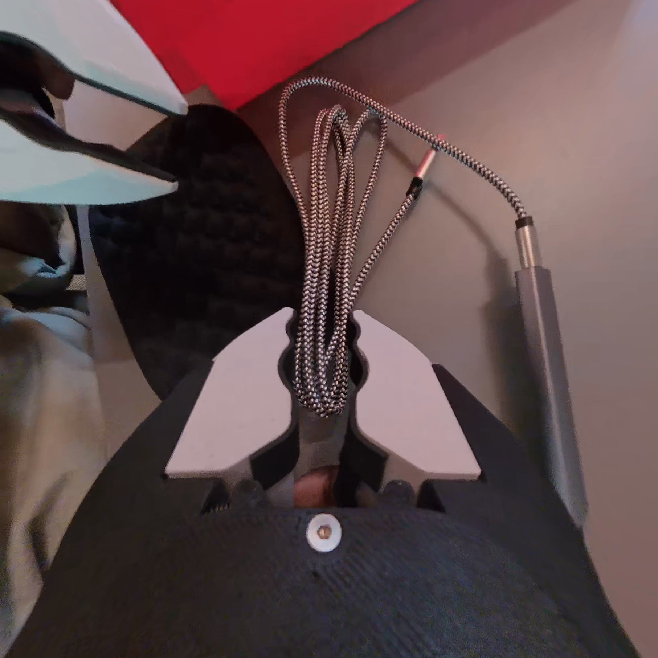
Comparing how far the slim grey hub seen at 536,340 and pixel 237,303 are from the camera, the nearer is the slim grey hub seen at 536,340.
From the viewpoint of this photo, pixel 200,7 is 0.129 metres away.
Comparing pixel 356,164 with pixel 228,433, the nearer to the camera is pixel 228,433.
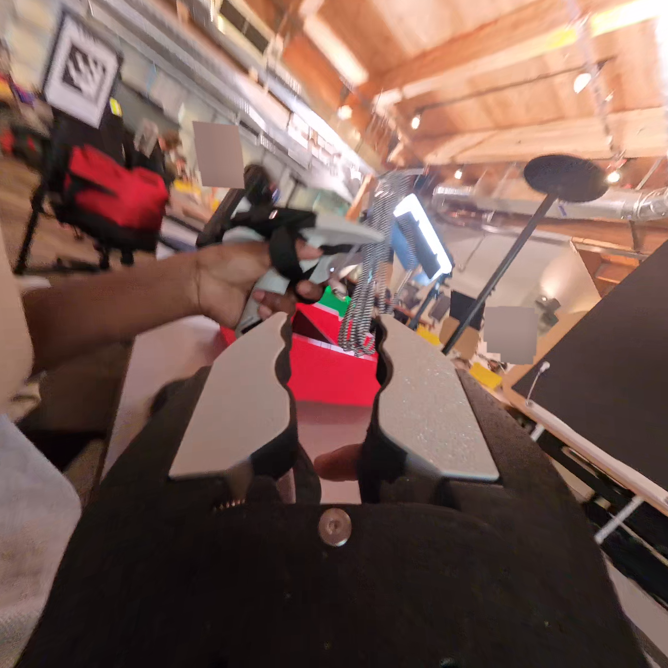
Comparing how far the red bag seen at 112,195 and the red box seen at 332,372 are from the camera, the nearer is the red box.
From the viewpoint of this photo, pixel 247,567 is 0.045 metres away.
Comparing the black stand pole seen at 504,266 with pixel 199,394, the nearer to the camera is pixel 199,394.
